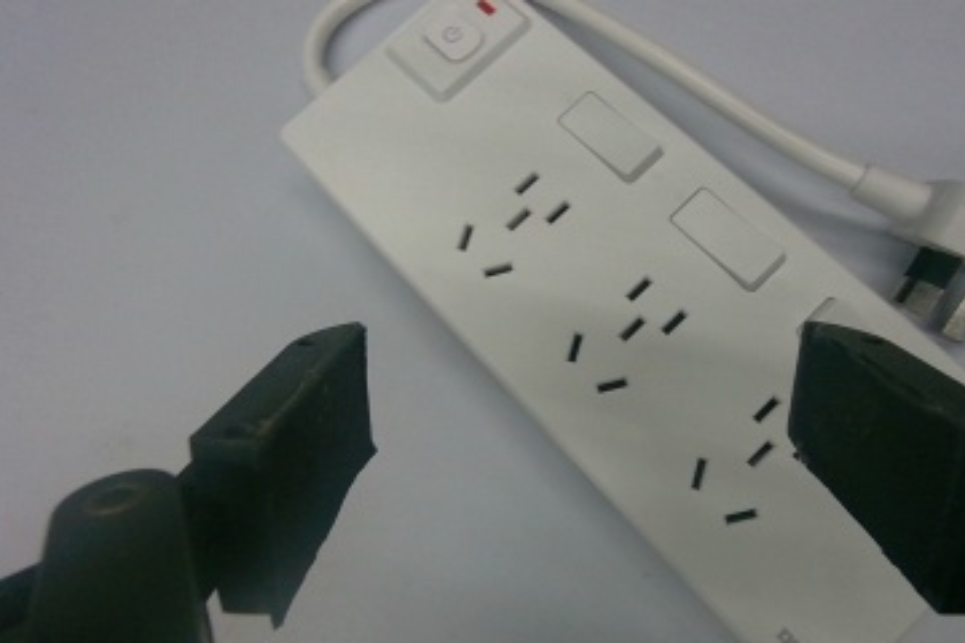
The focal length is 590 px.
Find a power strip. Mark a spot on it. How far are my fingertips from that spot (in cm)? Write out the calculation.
Where the fingertips would meet: pixel (573, 354), depth ≈ 11.2 cm
Power strip: pixel (620, 277), depth ≈ 15.6 cm
Ahead = object depth − fingertip depth = 15.6 − 11.2 = 4.4 cm
Right of the fingertips ≈ 1.6 cm
Down from the fingertips ≈ -1.8 cm
Straight-line distance = √(ahead² + right² + down²) = √(4.4² + 1.6² + (-1.8)²) = 5.0 cm
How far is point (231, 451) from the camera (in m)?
0.064
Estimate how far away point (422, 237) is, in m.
0.166
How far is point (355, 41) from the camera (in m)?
0.211
